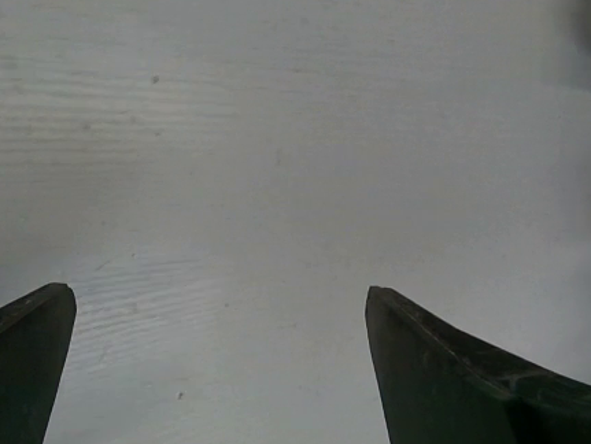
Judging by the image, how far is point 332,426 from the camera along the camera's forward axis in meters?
0.299

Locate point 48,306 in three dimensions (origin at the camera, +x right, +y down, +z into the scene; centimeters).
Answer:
(-6.0, 2.1, 12.6)

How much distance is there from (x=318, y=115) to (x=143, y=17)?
9.5 centimetres

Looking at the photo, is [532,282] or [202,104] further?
[532,282]

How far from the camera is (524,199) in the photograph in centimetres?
37.8

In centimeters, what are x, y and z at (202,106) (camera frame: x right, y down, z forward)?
(-3.9, -4.9, 22.4)

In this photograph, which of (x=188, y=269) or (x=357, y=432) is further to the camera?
(x=357, y=432)

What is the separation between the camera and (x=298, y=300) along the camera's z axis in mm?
271

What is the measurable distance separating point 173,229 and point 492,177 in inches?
8.68

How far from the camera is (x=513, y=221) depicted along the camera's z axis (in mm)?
375

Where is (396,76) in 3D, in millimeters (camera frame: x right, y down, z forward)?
(52, -76, 291)

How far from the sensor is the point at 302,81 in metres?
0.254

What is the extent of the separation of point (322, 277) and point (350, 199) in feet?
0.140

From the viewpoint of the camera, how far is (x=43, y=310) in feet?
0.402

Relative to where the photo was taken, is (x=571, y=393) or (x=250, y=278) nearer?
(x=571, y=393)

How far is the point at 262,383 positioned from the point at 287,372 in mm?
15

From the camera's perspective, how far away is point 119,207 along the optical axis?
0.208 meters

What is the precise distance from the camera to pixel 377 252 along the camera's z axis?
301mm

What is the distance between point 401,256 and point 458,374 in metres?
0.225

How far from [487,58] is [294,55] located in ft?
0.471

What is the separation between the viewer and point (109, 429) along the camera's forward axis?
0.715 ft

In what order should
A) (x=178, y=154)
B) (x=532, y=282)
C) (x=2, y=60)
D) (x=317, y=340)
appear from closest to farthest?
(x=2, y=60) → (x=178, y=154) → (x=317, y=340) → (x=532, y=282)

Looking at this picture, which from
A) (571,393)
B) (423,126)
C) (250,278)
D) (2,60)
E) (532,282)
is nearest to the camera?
(571,393)
